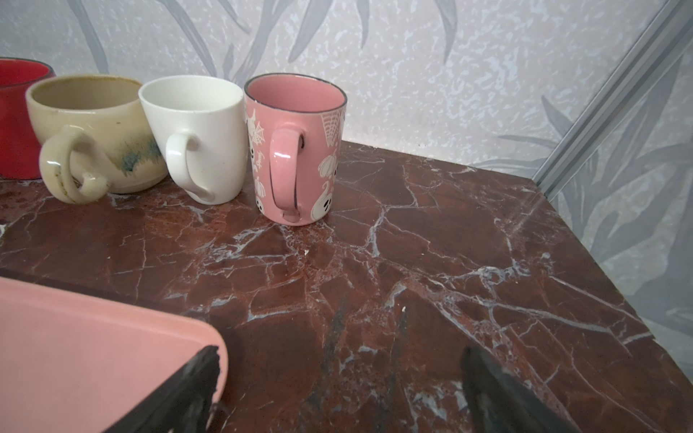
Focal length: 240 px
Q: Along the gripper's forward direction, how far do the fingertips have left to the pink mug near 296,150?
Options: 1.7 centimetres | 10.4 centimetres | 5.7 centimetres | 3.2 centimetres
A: 10.4 centimetres
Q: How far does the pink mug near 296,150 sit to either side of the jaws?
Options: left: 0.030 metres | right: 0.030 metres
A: left: 0.030 metres
